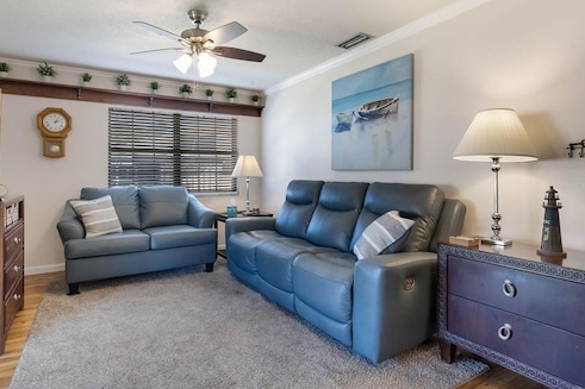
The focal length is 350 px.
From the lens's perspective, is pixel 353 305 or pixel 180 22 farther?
pixel 180 22

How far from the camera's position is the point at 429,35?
2868 mm

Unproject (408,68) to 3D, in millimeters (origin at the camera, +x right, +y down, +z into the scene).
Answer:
(974, -1083, 3009)

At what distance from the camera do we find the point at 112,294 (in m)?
3.12

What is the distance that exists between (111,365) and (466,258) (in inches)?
85.2

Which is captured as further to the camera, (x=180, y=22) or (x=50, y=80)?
(x=50, y=80)

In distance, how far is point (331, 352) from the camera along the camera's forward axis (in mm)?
2275

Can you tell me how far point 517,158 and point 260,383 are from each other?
1.97 meters

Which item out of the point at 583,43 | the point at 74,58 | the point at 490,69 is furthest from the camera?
the point at 74,58

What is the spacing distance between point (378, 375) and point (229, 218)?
229cm

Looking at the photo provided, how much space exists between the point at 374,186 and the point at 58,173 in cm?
351

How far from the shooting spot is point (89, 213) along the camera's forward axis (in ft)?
11.1

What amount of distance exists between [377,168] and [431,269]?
4.18 ft

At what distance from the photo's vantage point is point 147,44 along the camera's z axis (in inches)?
125

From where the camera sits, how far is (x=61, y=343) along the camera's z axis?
2.21 m

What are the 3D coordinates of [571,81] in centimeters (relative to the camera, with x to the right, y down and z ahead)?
(162, -67, 215)

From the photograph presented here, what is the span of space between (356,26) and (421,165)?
1296 millimetres

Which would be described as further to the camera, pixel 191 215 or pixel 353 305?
pixel 191 215

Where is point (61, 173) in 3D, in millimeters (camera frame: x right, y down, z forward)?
(-2711, -251, 3808)

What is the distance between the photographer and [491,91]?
252 cm

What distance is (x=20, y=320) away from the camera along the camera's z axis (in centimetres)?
253

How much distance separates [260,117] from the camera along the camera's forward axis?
17.2 ft

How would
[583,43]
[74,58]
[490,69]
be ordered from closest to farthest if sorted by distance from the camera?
[583,43] → [490,69] → [74,58]
